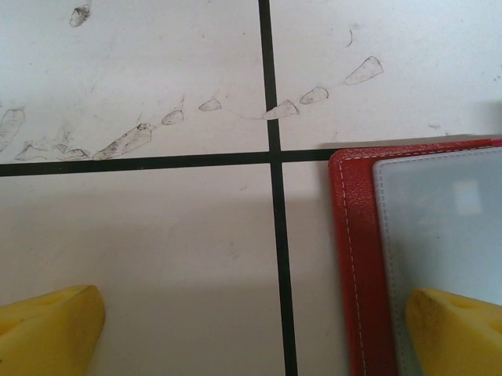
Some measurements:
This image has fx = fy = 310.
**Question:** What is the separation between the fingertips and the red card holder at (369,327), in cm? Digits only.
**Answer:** 3.8

